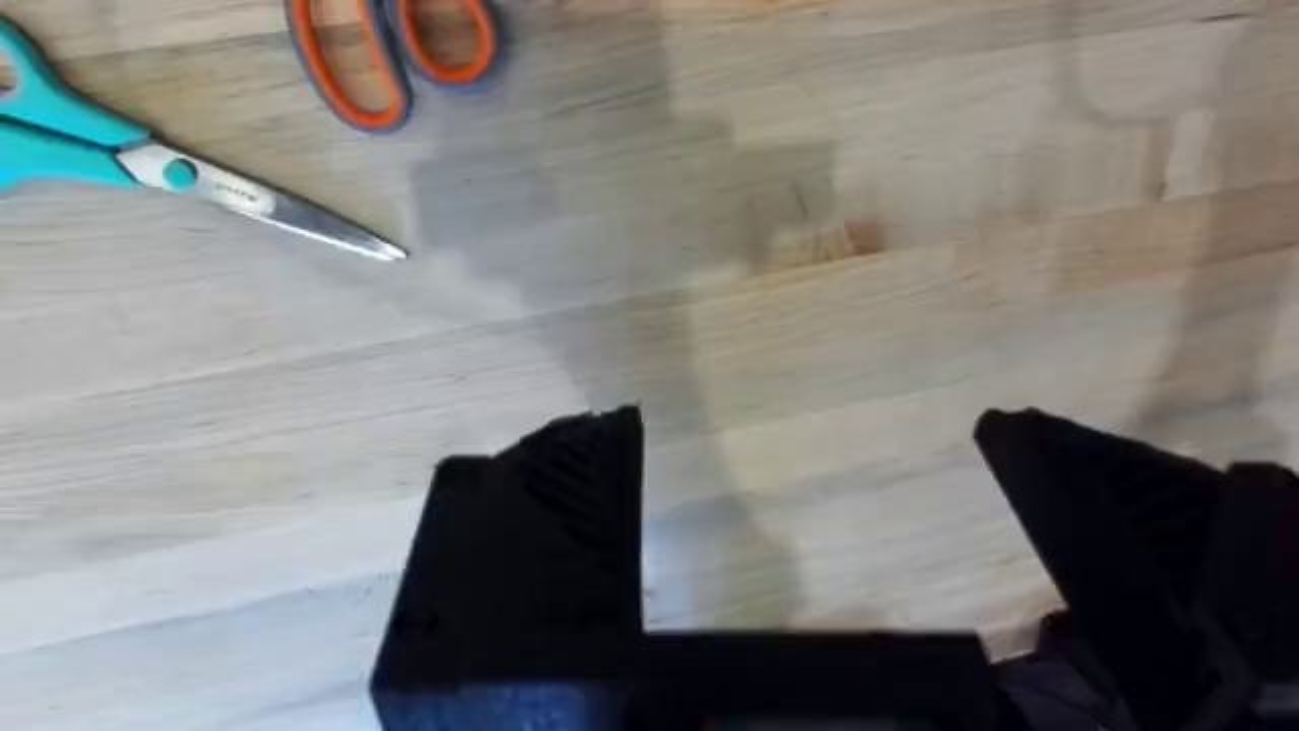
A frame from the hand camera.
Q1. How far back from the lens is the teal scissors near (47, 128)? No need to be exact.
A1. 0.28 metres.

